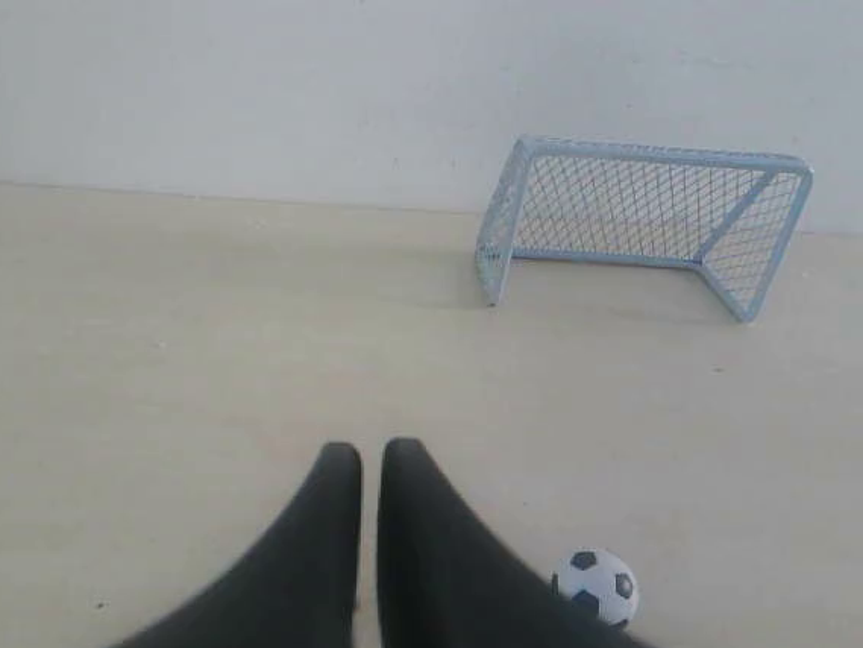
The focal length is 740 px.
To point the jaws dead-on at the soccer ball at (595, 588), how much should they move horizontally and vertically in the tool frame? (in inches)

3.5 right; 5.2 down

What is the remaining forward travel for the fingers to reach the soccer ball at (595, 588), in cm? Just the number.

14.8

